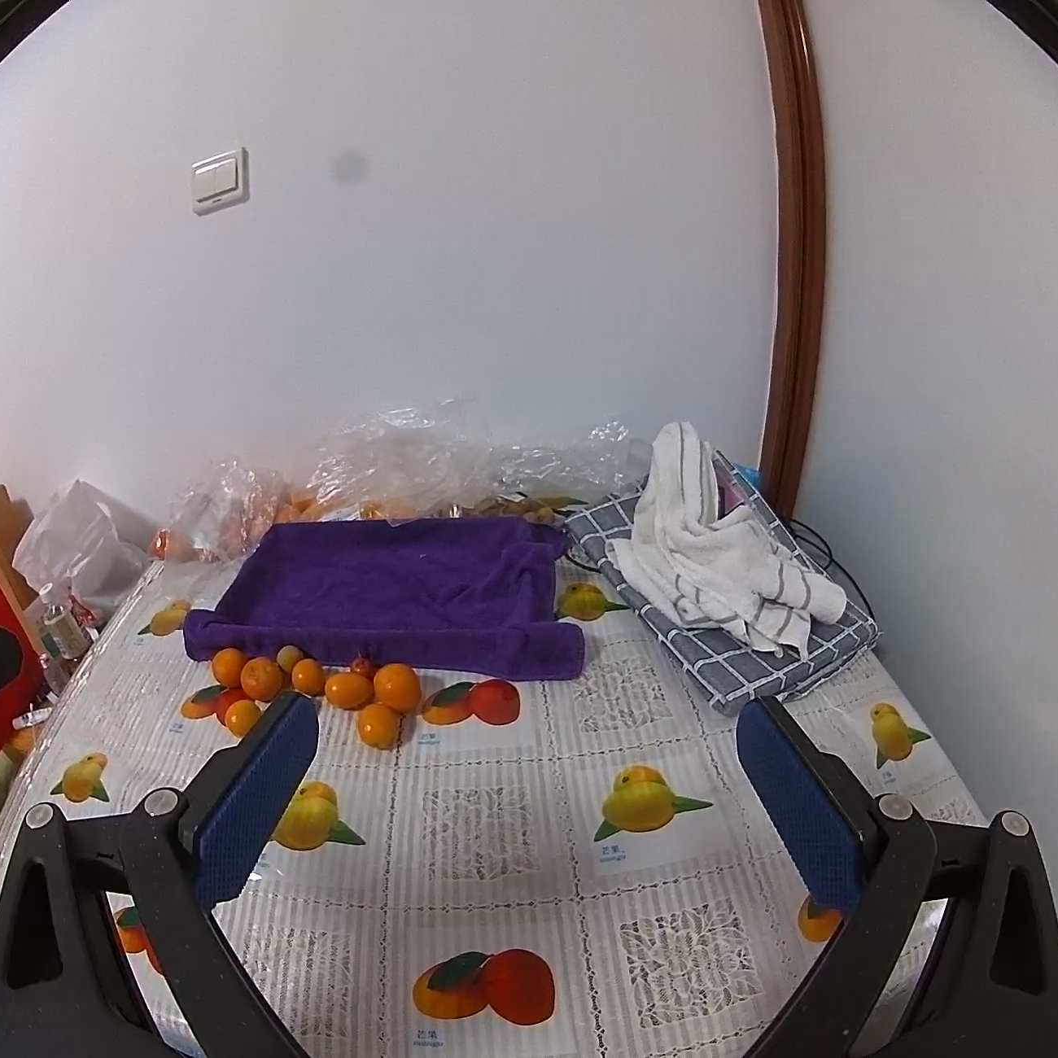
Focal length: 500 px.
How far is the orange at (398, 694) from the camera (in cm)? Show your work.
Actual span ≈ 4.1 cm
Edge pixels: (392, 664), (402, 713)
Span in pixels = √((402 - 392)² + (713 - 664)²) = 50 px
Distance from the camera = focal length · actual span / span in pixels = 500 · 4.1 / 50 = 41.0 cm
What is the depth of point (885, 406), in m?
0.473
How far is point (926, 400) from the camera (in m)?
0.401
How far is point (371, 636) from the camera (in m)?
0.430
